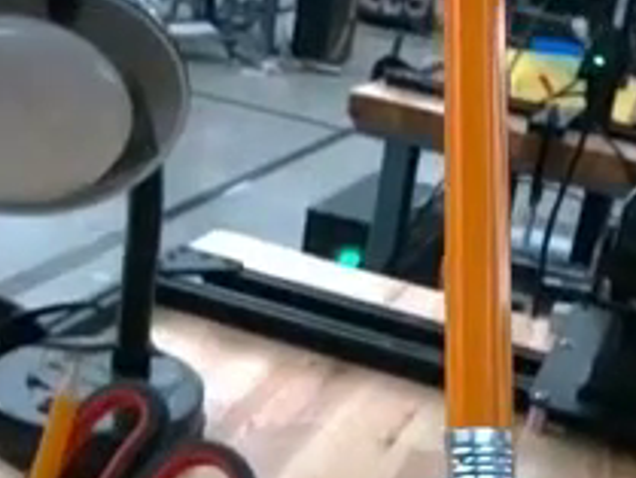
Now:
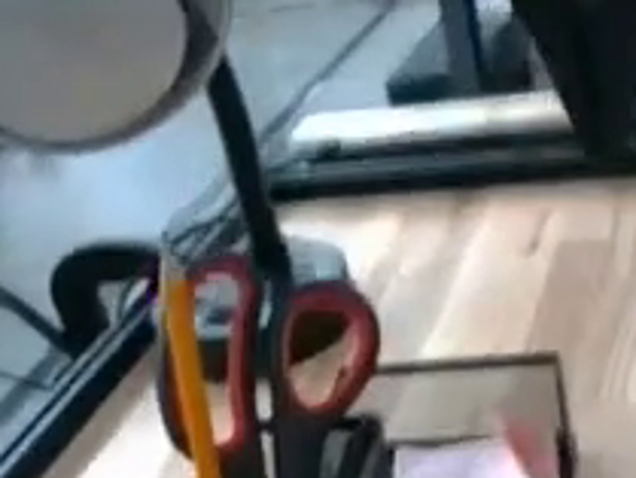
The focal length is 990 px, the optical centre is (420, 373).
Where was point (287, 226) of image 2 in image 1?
[158, 334]
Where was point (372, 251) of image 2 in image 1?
[233, 389]
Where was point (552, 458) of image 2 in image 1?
out of view
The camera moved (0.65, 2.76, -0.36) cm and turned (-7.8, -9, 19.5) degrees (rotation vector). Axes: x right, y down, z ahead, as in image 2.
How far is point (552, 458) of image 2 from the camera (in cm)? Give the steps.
In image 1: out of view, so can't triangulate
Depth: about 43.3 cm
